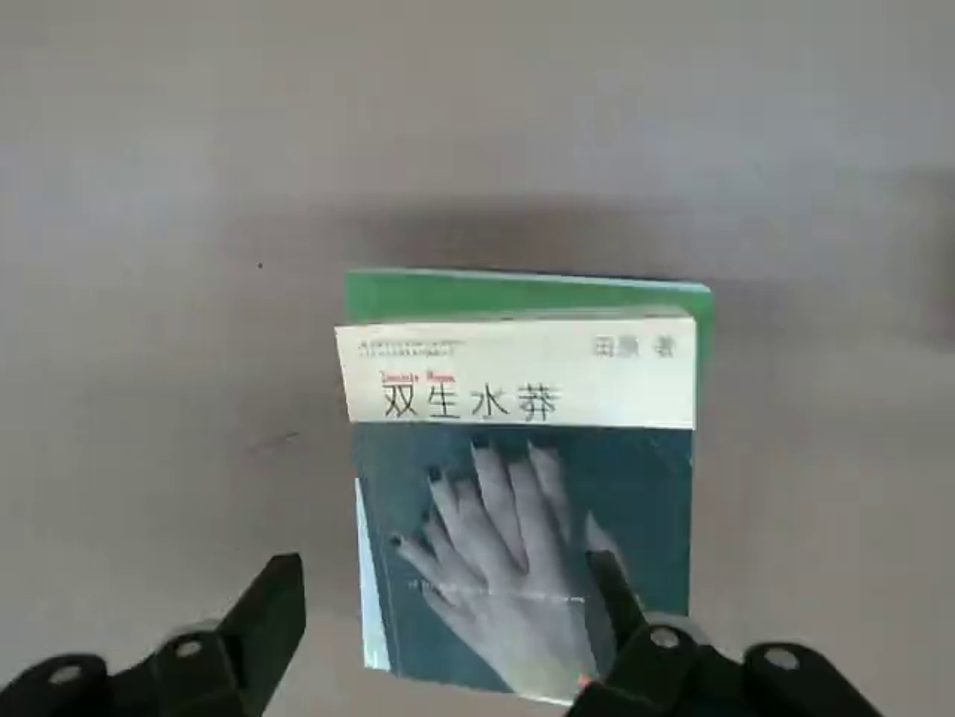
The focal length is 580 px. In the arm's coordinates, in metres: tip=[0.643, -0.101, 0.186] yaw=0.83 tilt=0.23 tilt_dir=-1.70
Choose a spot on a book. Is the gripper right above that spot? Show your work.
Book: pixel (561, 374)
Where the gripper would land: (511, 414)
Error right in the picture ≈ 0.023 m
Error up in the picture ≈ 0.021 m
Picture right, in the arm's axes = (cos(yaw), sin(yaw)) = (cos(0.83), sin(0.83)) = (0.675, 0.738)
Picture up, in the arm's axes = (-sin(yaw), cos(yaw)) = (-0.738, 0.675)
Move = error right · picture right + error up · picture up = 0.023 · (0.675, 0.738) + 0.021 · (-0.738, 0.675) = (0.000, 0.031) m
Goal = tip + move = (0.643, -0.101) + (0.000, 0.031) = (0.643, -0.070) m
Length of the move = √(0.000² + 0.031²) = 0.031 m
Lined up (within 0.02 m)? 0.031 ≥ 0.02, so no
